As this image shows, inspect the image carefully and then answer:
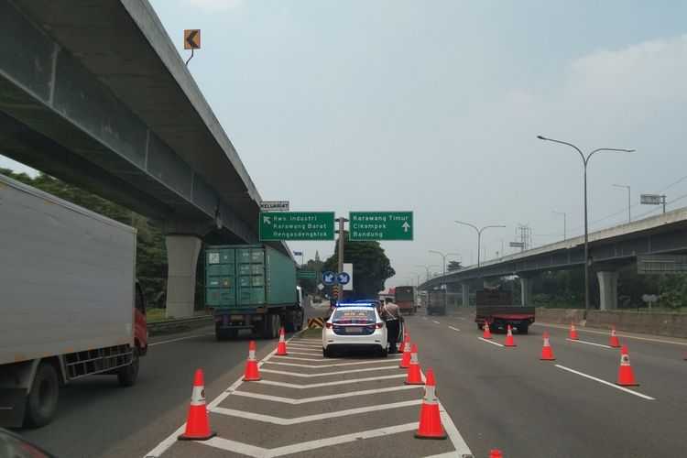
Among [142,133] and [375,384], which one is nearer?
[375,384]

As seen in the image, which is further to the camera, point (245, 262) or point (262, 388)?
point (245, 262)

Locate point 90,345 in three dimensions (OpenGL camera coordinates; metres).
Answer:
(-3.84, -1.77, -10.20)

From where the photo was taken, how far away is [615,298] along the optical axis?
60.1 metres

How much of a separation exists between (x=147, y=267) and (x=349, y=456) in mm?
58825

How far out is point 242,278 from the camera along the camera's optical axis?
25.2 m

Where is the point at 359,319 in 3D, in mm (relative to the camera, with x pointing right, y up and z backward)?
(426, -2395, -17844)

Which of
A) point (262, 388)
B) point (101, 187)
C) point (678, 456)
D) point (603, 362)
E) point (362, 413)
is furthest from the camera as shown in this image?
point (101, 187)

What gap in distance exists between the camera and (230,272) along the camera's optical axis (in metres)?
25.2

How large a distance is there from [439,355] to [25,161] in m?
13.2

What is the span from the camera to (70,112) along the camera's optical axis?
46.6 ft

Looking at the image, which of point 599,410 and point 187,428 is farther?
point 599,410

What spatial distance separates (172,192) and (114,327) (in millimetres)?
12841

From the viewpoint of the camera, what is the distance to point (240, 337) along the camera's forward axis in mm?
28078

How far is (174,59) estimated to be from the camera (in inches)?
589

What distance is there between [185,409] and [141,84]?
8.45 metres

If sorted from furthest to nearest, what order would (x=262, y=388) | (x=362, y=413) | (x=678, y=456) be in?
(x=262, y=388), (x=362, y=413), (x=678, y=456)

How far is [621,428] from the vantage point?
28.2 feet

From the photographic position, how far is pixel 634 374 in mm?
14398

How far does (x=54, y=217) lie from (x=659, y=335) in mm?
28052

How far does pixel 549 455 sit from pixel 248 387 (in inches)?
254

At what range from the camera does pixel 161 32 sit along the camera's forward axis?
13.9m

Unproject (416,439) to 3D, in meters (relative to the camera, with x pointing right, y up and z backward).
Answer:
(0.85, -2.45, -7.84)
